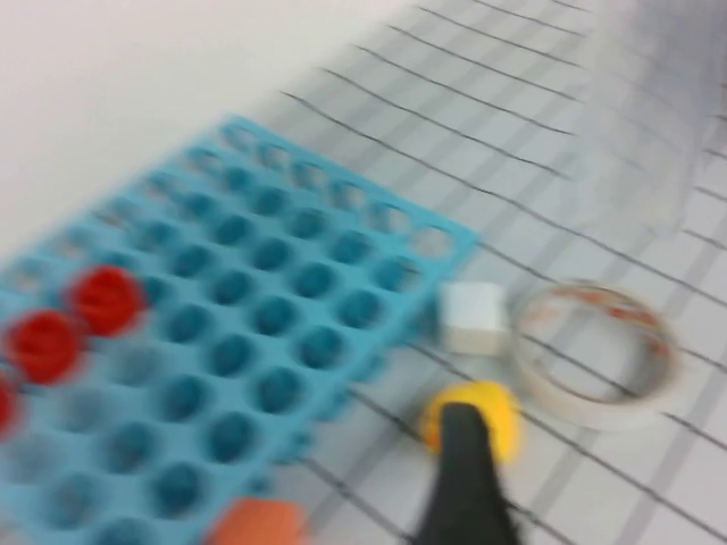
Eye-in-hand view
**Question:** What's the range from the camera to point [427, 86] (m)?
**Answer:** About 0.610 meters.

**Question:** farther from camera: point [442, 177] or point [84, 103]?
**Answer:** Point [442, 177].

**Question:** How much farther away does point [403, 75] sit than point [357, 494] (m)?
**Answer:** About 0.279 meters.

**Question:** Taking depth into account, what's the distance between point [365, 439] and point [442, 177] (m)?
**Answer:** About 0.228 meters.

